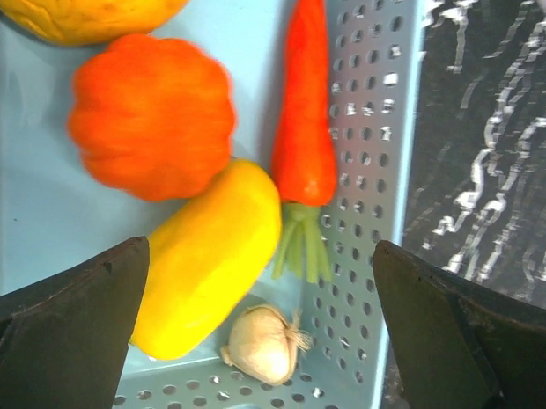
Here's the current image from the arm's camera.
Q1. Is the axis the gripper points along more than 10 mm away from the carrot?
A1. Yes.

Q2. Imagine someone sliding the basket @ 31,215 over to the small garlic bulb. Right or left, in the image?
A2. Right.

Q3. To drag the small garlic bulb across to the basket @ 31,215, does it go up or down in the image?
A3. Up.

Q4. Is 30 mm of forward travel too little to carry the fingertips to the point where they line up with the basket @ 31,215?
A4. Yes.

